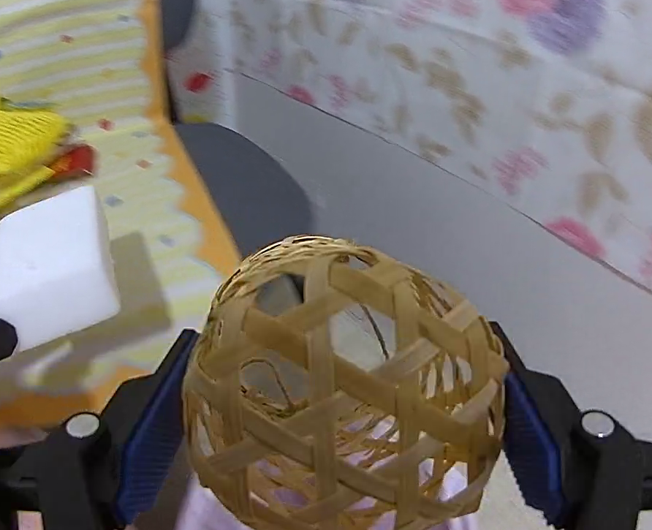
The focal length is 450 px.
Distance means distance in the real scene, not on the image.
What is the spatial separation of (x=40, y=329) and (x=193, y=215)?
211 mm

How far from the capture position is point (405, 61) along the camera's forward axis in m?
0.53

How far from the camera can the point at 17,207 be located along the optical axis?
15.15 inches

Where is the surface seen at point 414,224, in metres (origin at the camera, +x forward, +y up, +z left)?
(0.645, 0.059, -0.129)

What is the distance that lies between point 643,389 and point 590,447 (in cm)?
50.7

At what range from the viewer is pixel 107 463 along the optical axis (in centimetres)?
7.0

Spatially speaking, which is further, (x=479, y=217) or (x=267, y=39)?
(x=267, y=39)

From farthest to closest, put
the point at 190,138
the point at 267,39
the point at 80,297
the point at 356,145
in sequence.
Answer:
the point at 267,39 > the point at 356,145 > the point at 190,138 > the point at 80,297

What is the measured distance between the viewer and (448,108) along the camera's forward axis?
1.666 feet

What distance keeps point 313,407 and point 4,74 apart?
1.949 ft

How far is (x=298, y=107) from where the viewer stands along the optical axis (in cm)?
74.6

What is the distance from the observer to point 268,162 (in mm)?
440

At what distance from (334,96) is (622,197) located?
0.45m

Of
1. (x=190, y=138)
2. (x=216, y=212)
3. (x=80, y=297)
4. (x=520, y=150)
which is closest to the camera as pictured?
(x=80, y=297)

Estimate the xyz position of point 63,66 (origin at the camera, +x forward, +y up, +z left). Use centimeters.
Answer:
(46.8, 24.6, 34.1)

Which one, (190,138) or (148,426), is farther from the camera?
(190,138)

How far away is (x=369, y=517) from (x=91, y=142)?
58.2 centimetres

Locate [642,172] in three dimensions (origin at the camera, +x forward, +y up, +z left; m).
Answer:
(0.349, 0.082, -0.304)

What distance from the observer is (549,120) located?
0.41m

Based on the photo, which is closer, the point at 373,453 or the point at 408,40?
the point at 373,453

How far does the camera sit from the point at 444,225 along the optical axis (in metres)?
0.60

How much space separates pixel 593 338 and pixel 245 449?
51.5cm

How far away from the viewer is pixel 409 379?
0.08 meters
